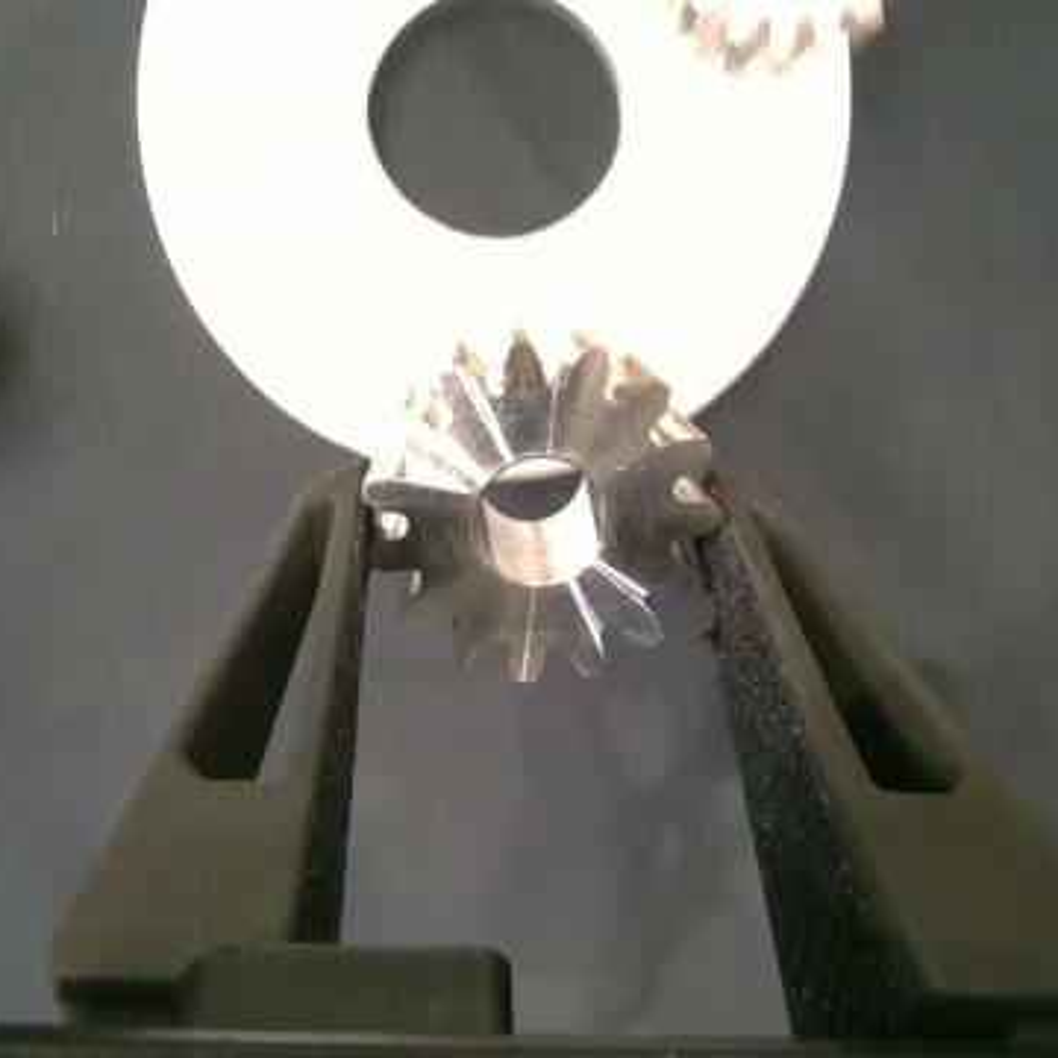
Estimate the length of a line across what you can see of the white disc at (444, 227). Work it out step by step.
Real span ≈ 13.4 cm
Edges: (160, 227), (827, 227)
Span in the image = 827 − 160 = 667 px
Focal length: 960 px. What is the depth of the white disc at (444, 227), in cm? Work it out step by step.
Depth = focal length × real span ÷ span in the image = 960 × 13.4 ÷ 667 = 19.3 cm
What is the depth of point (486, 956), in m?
0.06
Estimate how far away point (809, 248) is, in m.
0.19
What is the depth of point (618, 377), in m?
0.11
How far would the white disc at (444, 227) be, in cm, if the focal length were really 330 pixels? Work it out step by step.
Depth = focal length × real span ÷ span in the image = 330 × 13.4 ÷ 667 = 6.6 cm
